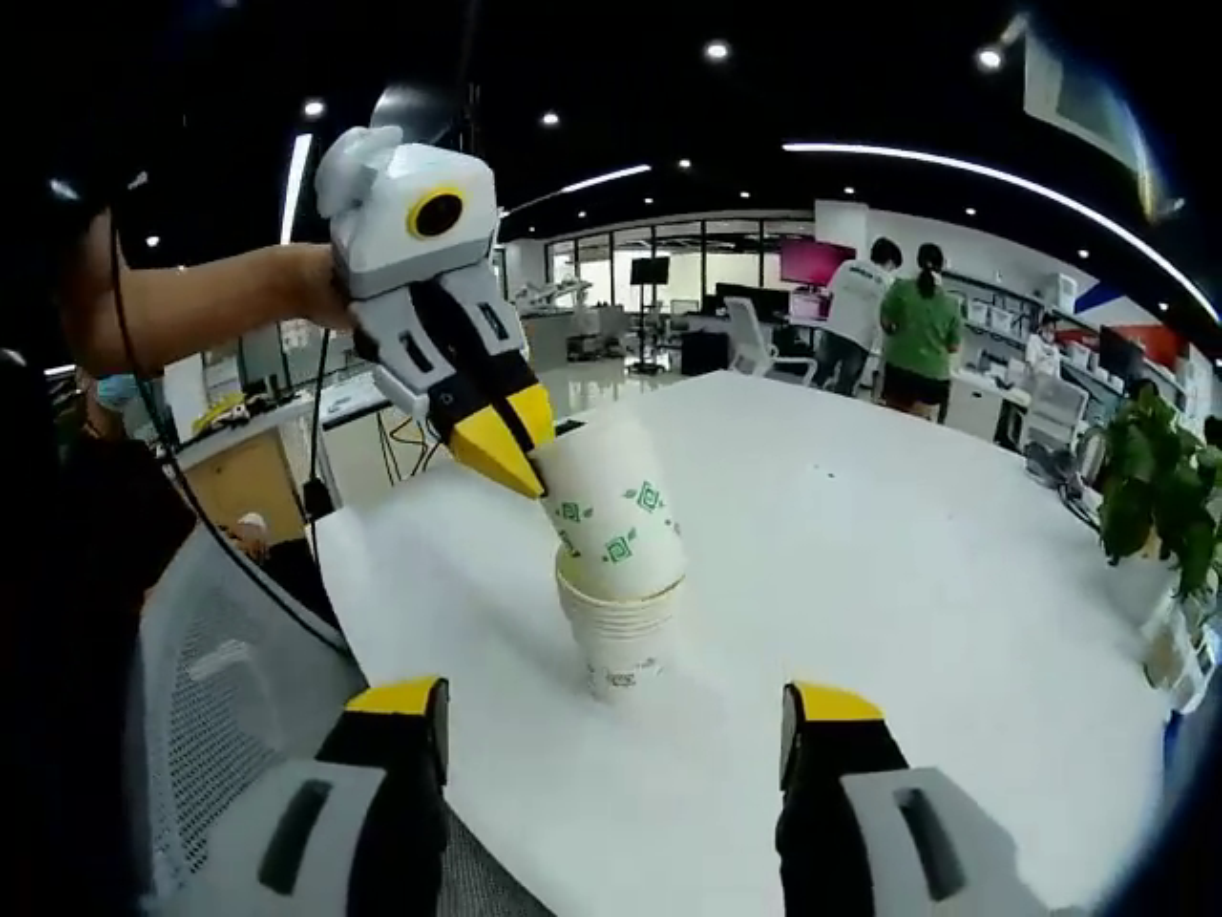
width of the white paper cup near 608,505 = 2.2 in
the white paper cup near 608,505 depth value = 7.1 in
